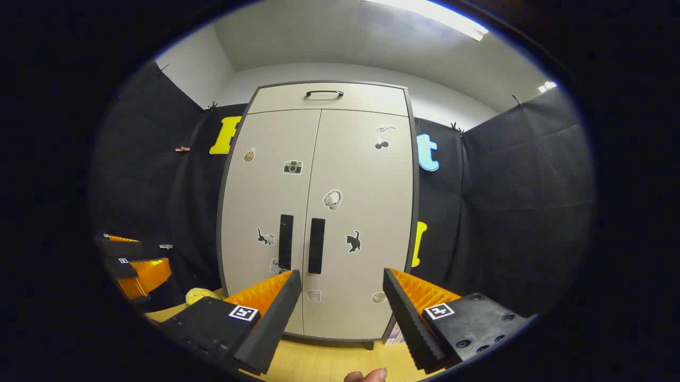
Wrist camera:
cabinet position in the image - (319, 212)
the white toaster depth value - No white toaster in view
sensor-to-spot at pixel (348, 115) distance - 42.5 cm
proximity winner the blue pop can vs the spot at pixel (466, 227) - Not visible
the spot at pixel (359, 70) camera depth - 119.2 cm
